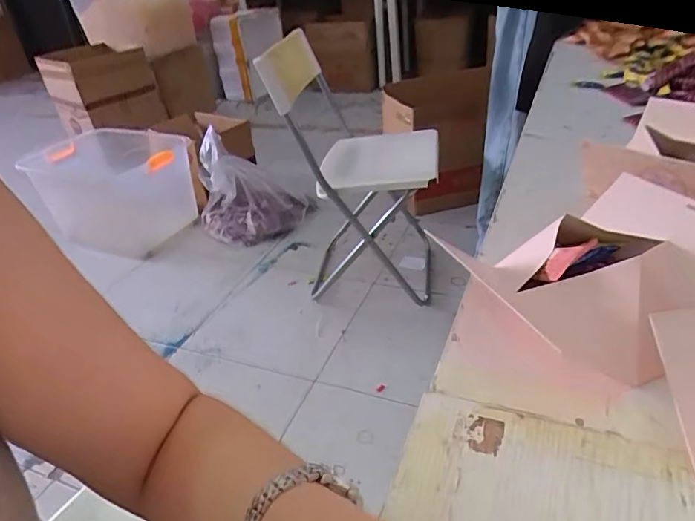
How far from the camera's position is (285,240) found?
1904mm

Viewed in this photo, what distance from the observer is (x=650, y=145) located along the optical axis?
1.644 feet

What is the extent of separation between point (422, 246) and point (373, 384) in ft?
2.10

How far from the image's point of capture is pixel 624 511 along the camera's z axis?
256 mm

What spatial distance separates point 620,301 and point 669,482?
111mm

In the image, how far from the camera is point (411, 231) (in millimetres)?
1828

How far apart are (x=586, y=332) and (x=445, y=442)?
0.392 feet

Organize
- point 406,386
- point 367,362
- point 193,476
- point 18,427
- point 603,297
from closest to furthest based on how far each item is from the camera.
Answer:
point 18,427 < point 193,476 < point 603,297 < point 406,386 < point 367,362

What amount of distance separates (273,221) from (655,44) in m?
1.32

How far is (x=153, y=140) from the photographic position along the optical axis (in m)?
2.15

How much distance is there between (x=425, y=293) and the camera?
1572 mm

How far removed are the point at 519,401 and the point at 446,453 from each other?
0.197ft

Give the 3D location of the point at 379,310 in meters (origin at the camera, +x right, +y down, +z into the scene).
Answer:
(0.096, 0.152, 1.526)

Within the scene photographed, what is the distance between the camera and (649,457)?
0.28 metres

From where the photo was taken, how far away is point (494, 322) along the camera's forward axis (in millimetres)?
377

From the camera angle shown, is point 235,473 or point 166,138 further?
point 166,138

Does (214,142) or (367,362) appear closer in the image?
(367,362)

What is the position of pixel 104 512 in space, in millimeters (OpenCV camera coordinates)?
(-264, 274, 546)

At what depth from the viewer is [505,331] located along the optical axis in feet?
1.21

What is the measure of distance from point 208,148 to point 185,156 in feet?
0.89

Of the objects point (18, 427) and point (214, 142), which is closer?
point (18, 427)

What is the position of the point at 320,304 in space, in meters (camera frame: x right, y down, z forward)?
(-0.084, 0.137, 1.561)

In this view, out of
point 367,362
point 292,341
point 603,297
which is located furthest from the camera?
point 292,341
